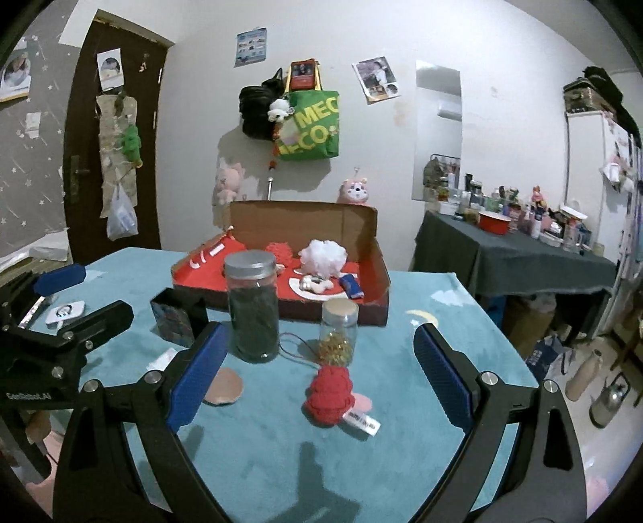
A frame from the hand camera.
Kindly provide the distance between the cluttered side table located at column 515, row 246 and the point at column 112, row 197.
199.4 cm
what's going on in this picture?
black gripper arms with blue pads reach over a table with a light blue cloth, holding jars, a red knitted item and an open red-lined box, in a room with a dark door, a wall mirror and a cluttered side table.
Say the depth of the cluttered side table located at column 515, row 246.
74.5 cm
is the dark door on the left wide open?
no, it looks closed
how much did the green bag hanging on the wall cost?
the photo can't tell me what the bag cost.
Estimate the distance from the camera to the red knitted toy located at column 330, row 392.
20.6 cm
